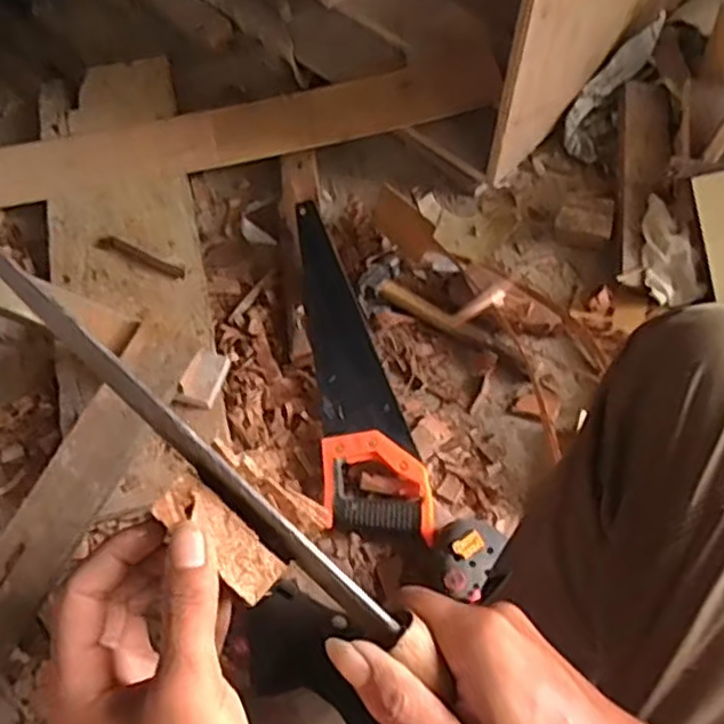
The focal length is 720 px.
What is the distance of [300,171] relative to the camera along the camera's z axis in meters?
0.975

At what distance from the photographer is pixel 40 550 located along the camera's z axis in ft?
2.208

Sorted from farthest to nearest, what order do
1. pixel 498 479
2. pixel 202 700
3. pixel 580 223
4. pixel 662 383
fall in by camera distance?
1. pixel 580 223
2. pixel 498 479
3. pixel 662 383
4. pixel 202 700

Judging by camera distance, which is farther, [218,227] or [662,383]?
[218,227]

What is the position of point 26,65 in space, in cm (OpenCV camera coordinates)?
(-50.2, -44.3, 109.6)

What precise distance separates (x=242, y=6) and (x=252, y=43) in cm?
5.4

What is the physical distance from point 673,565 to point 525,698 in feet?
0.568

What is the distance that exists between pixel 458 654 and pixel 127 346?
56.2 cm

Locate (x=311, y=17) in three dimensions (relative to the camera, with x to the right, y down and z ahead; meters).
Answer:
(-0.074, -0.496, 1.062)

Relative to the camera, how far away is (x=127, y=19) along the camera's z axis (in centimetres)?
110.8

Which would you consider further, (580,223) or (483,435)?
(580,223)

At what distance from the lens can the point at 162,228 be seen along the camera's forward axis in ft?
3.063

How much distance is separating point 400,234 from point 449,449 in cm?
28.8

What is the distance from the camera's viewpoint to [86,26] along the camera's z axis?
1113 millimetres

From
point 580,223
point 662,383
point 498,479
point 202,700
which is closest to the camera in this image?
point 202,700

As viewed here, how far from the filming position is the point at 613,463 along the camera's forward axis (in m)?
0.450

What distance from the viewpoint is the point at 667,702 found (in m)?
0.372

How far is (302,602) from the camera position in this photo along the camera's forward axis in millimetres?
681

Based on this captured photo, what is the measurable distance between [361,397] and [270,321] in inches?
6.33

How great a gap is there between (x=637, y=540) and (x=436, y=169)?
0.698 metres

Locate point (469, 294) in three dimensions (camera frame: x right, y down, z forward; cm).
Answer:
(13.3, -8.3, 89.7)

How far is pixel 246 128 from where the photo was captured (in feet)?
3.254

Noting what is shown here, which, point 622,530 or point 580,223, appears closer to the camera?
point 622,530
